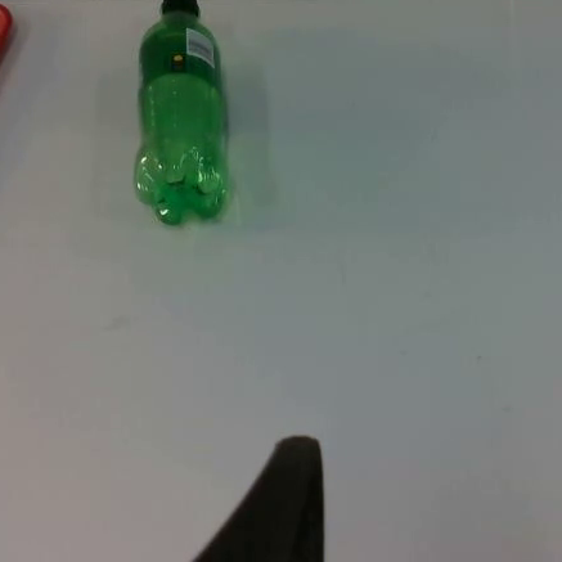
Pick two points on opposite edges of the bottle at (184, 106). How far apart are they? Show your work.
Physical span ≈ 6.1 cm
Edge pixels: (139, 106), (225, 106)
Span in the image = 225 − 139 = 86 px
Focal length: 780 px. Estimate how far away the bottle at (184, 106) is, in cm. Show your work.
Depth = focal length × physical span ÷ span in the image = 780 × 6.1 ÷ 86 = 55.3 cm
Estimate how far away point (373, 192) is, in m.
0.562
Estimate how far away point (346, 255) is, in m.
0.525
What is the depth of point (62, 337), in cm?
49.0
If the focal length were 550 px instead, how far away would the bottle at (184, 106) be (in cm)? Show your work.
Depth = focal length × physical span ÷ span in the image = 550 × 6.1 ÷ 86 = 39.0 cm
